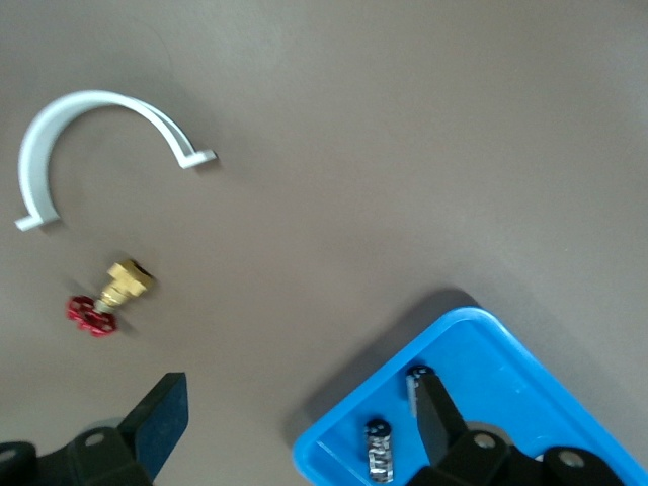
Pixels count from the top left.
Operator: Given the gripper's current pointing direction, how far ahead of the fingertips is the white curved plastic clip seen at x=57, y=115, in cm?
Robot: around 20.1cm
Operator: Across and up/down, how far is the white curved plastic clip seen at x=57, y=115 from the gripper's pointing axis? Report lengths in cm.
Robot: 23.3cm left; 16.4cm up
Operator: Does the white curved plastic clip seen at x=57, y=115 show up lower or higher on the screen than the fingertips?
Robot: higher
